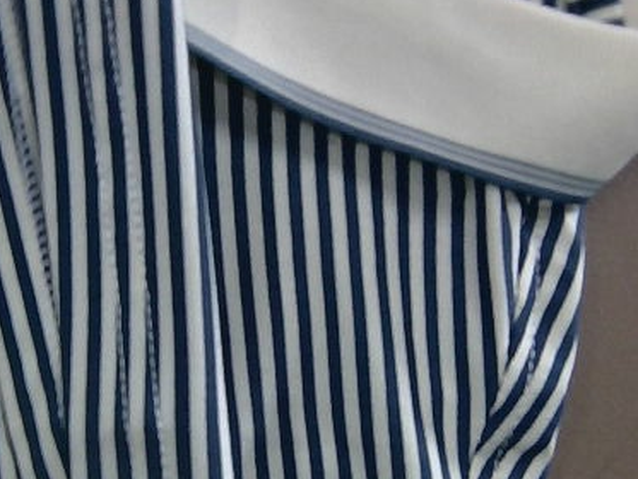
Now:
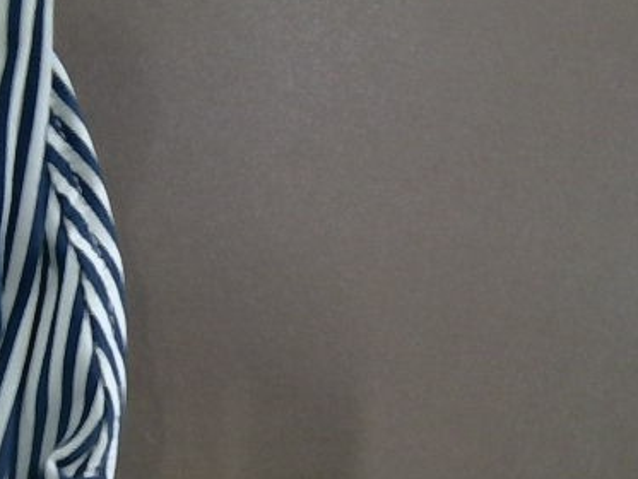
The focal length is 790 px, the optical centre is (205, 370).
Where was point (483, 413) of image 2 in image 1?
out of view
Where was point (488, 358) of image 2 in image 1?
out of view
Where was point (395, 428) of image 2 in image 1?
out of view
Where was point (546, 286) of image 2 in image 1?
out of view
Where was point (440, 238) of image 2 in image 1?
out of view
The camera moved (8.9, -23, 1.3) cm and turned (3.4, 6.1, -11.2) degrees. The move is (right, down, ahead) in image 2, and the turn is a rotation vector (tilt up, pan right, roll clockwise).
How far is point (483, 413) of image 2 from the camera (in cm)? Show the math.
In image 1: out of view, so can't triangulate
Depth: about 19.9 cm
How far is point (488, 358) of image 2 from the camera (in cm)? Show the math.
In image 1: out of view, so can't triangulate
Depth: about 19.9 cm
